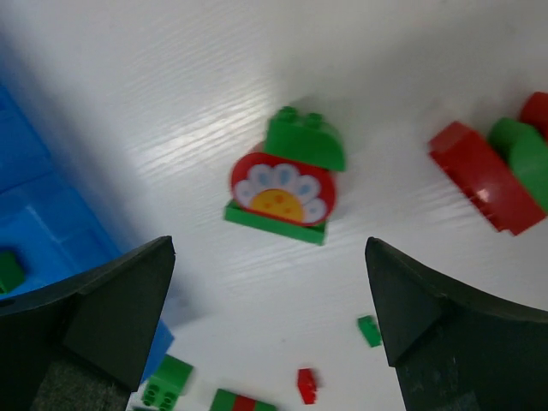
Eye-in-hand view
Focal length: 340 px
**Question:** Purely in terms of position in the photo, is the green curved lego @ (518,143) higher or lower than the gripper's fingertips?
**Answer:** Higher

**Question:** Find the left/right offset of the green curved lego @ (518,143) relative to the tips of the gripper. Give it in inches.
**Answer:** Right: 4.9 in

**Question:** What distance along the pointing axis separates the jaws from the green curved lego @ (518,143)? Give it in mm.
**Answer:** 49 mm

